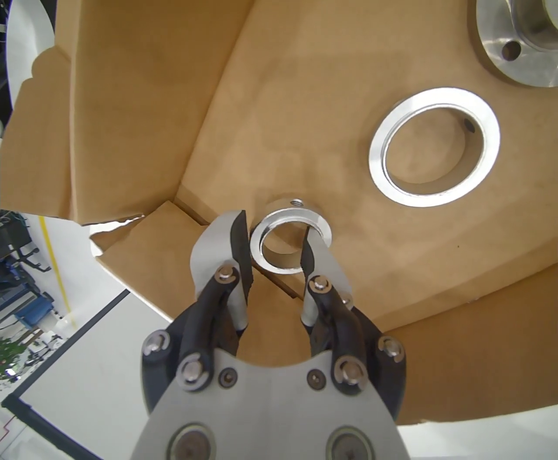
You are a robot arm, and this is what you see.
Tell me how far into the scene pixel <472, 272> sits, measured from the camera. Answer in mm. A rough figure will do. 115 millimeters
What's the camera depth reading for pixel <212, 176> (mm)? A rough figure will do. 144 millimeters
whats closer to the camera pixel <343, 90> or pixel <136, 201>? pixel <343, 90>
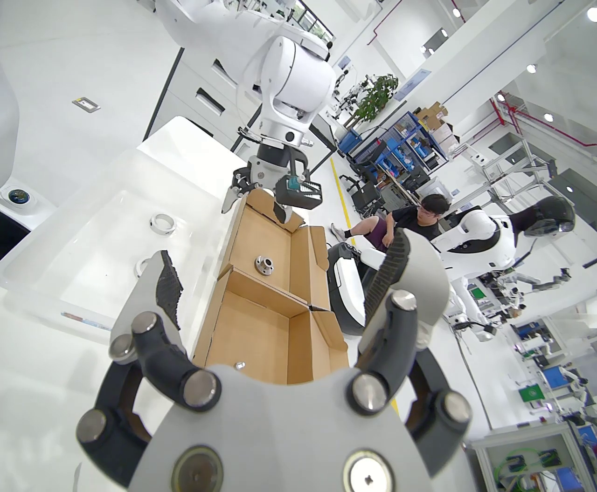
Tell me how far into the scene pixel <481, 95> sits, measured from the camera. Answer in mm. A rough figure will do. 4098 millimeters
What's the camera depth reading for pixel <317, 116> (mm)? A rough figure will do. 1186 millimeters
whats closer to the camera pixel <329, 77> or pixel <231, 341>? pixel <329, 77>
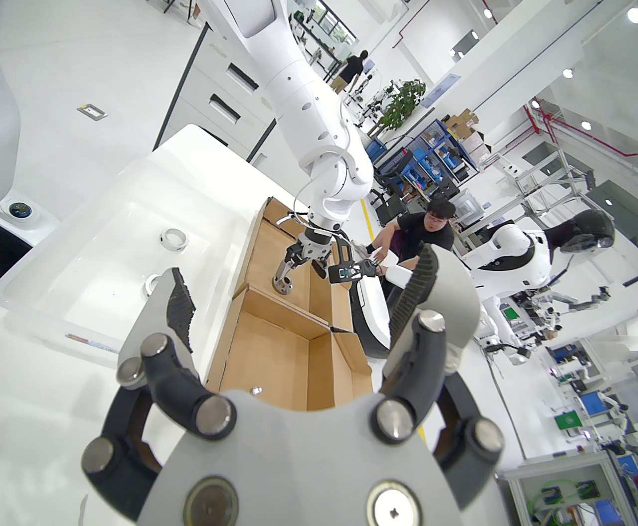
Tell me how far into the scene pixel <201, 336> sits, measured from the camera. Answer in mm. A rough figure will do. 399 millimeters
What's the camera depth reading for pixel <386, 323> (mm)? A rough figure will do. 1619 millimeters
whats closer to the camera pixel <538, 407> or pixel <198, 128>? pixel <198, 128>
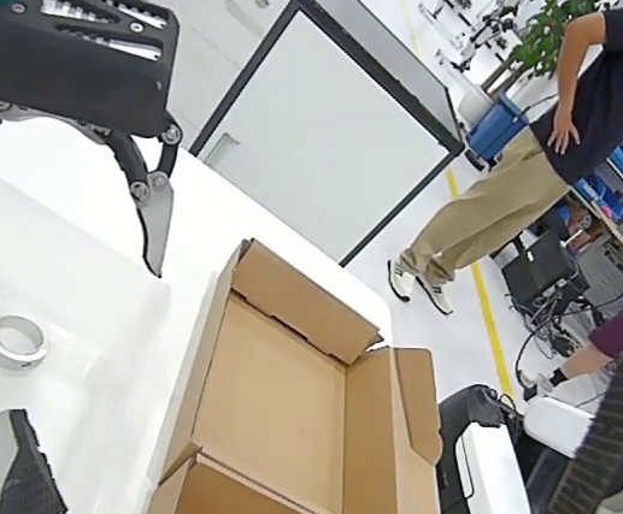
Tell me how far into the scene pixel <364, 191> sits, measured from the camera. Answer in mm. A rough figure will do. 1173 millimeters
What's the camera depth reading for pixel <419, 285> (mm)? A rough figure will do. 3257 millimeters
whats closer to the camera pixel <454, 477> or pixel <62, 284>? pixel <62, 284>
